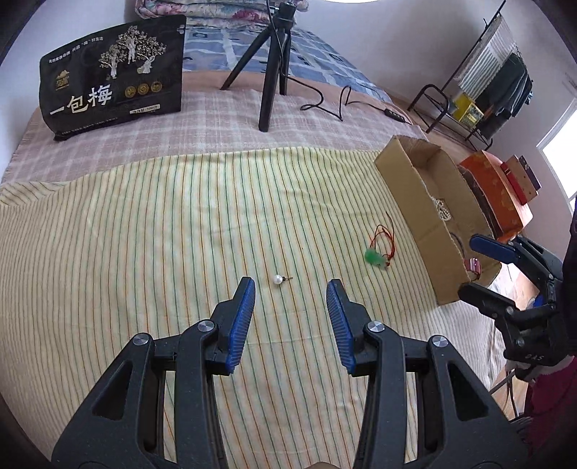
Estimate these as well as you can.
[request] I wonder if the pearl earring @ (278,279) is further away from the camera than the black tripod @ (271,72). (yes/no)
[reply] no
[request] Which one is farther, camera-wise: the cardboard box @ (418,194) or the striped cloth @ (144,235)?
[reply] The farther one is the cardboard box.
[request] How much distance lies between the cardboard box @ (418,194) and the pearl earring @ (278,279), point to point?
[reply] Close to 20.9 cm.
[request] Taking 300 cm as the threshold, is pixel (457,105) beyond it from the camera? (yes/no)
[reply] no
[request] How much more remote from the camera is pixel (157,109) than pixel (111,194)?
[reply] Roughly 6.6 cm.
[request] Quick one: pixel (437,271) or pixel (392,92), which is farther out from the camera?
[reply] I'd go with pixel (392,92).
